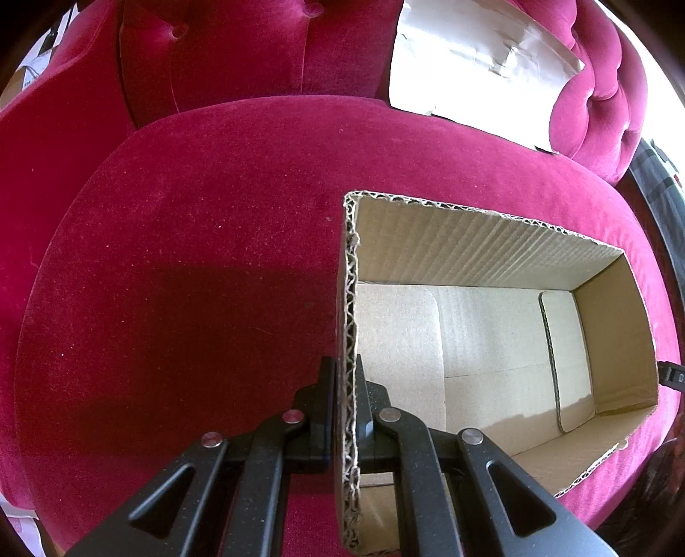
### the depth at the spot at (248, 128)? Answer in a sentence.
In this image, the depth of the spot at (248, 128) is roughly 0.205m.

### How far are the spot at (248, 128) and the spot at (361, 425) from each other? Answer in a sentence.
The 3D distance between the spot at (248, 128) and the spot at (361, 425) comes to 0.253m.

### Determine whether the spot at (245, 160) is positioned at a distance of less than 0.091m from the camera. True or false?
false

